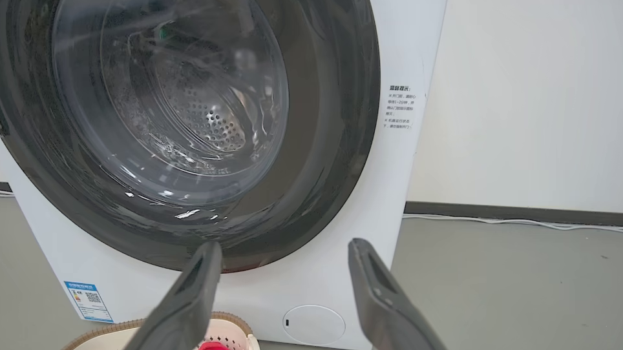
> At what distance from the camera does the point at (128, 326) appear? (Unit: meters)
0.428m
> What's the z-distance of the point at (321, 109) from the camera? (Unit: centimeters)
32.5cm
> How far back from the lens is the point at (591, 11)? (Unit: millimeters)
684mm
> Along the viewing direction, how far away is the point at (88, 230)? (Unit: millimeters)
419mm
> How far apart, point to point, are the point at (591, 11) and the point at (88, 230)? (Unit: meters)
1.019m
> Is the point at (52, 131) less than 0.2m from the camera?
nope
